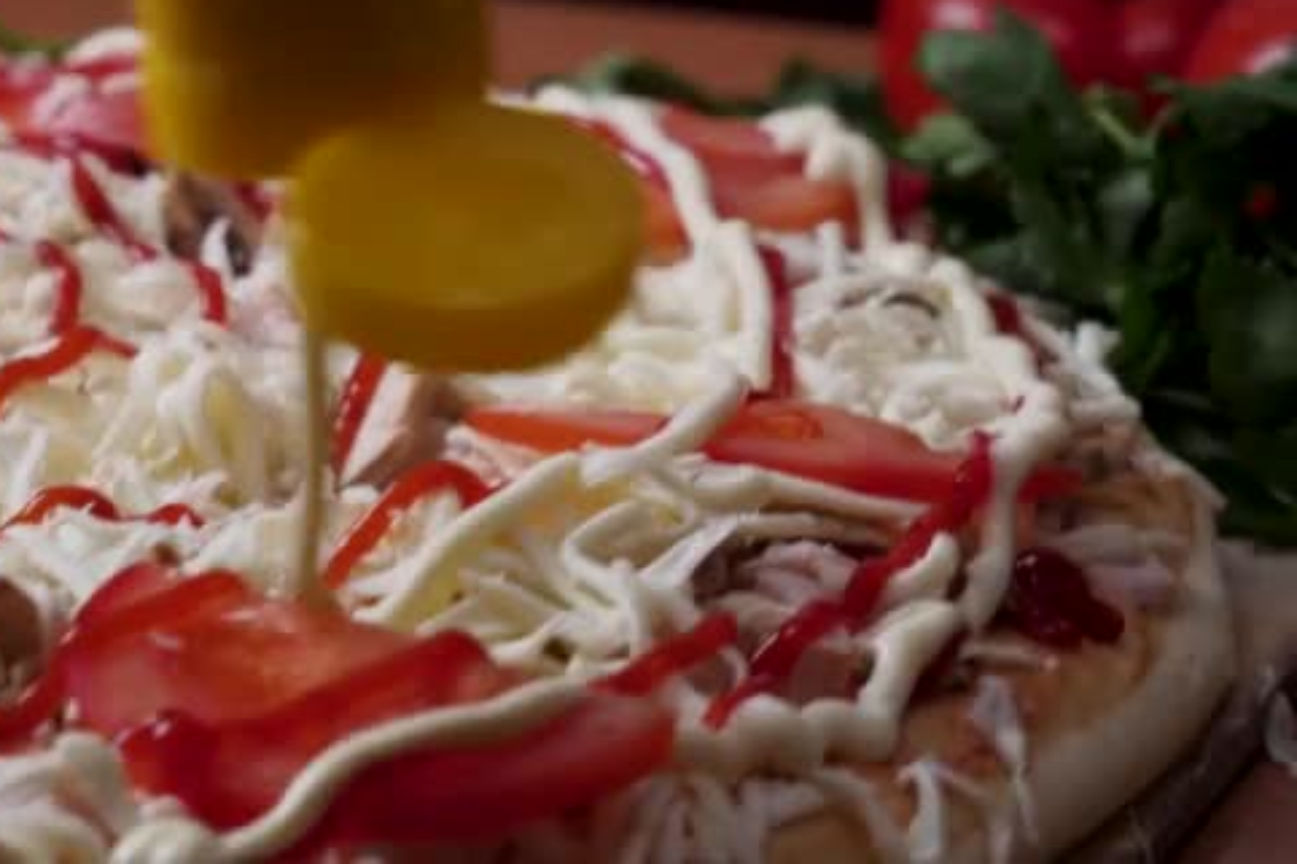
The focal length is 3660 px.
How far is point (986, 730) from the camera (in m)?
0.357
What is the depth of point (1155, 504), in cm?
39.7
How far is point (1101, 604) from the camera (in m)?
0.375
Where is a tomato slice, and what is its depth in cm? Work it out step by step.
Pixel: (770, 448)
Opposite edges: (469, 415), (1072, 475)
Size in pixels = √((1072 − 469)² + (475 − 415)²) = 606 px
Actual size ≈ 6.3 cm
Depth = focal length × actual size / size in pixels = 3660 × 6.3 / 606 = 38.0 cm
